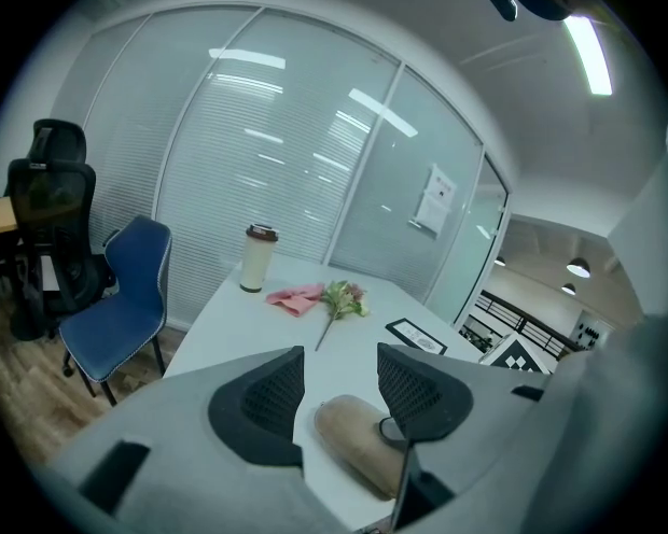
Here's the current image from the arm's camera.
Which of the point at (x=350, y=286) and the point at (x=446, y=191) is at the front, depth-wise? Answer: the point at (x=350, y=286)
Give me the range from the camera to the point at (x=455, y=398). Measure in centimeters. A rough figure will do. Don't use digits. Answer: four centimetres
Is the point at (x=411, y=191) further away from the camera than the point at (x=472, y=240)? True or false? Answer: false
